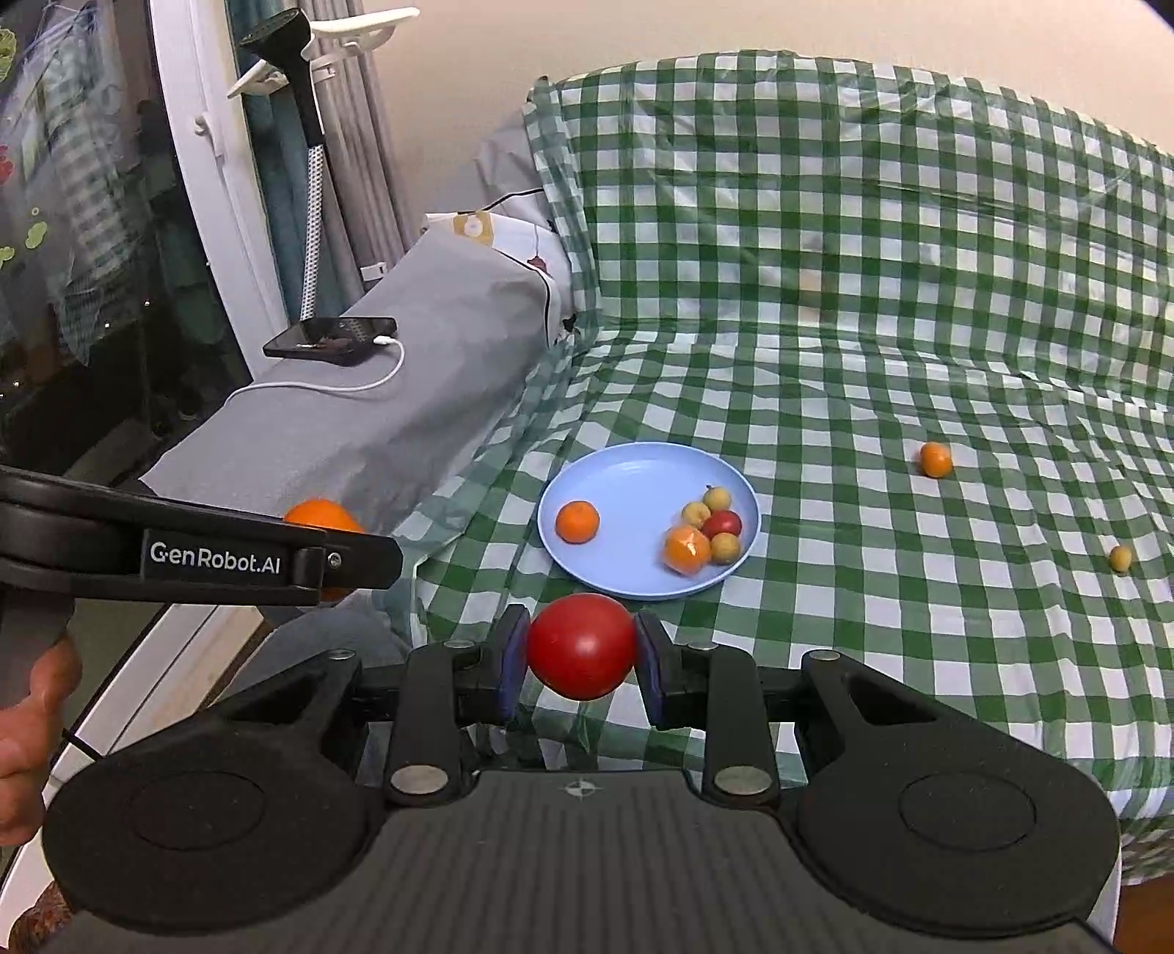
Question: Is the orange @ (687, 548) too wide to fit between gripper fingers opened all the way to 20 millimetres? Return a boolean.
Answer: true

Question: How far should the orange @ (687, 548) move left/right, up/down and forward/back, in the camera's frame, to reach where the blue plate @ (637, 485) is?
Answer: 29 millimetres left, 51 millimetres up, 101 millimetres forward

